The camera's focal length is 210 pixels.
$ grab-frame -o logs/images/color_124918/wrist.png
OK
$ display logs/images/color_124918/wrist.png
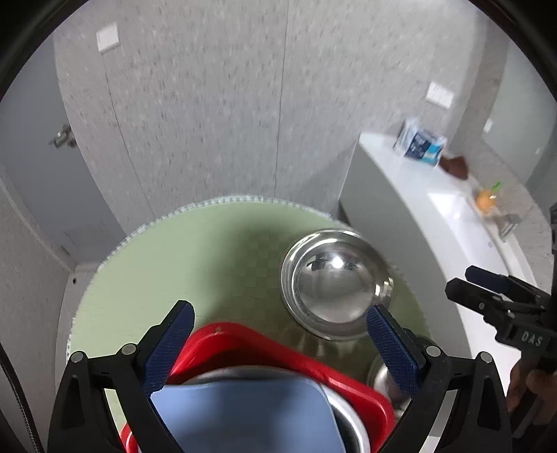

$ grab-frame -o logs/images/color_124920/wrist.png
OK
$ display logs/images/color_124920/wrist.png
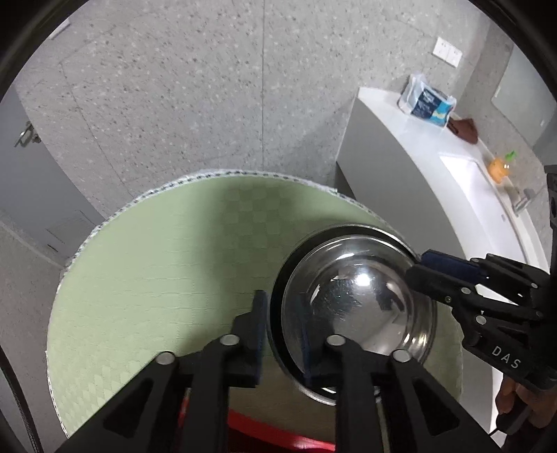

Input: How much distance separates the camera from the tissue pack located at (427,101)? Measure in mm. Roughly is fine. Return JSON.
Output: {"estimate_mm": 609}
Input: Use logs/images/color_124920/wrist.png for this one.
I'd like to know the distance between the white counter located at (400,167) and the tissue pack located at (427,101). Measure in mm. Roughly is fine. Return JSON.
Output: {"estimate_mm": 420}
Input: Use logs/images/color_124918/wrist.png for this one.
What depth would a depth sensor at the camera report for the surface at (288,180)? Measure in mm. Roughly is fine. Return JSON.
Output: {"estimate_mm": 1134}
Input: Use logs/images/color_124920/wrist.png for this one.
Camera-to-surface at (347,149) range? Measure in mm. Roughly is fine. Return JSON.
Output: {"estimate_mm": 936}
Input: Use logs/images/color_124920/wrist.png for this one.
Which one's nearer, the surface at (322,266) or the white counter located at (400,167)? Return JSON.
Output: {"estimate": "surface at (322,266)"}
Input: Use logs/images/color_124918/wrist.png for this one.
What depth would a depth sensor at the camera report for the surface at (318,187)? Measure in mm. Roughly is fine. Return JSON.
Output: {"estimate_mm": 1201}
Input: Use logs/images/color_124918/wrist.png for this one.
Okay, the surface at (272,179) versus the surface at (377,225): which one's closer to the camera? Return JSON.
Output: {"estimate": "surface at (377,225)"}
